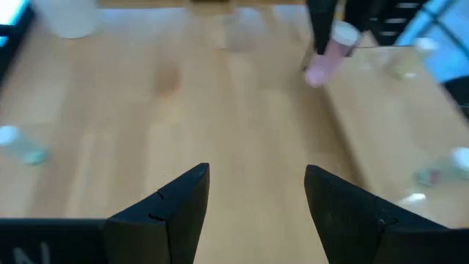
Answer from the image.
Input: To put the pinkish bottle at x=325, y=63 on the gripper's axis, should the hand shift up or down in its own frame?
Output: Up
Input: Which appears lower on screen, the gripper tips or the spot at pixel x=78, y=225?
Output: The spot at pixel x=78, y=225
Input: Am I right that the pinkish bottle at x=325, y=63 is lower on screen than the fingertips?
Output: No
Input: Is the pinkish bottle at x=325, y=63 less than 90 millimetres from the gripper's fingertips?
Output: No
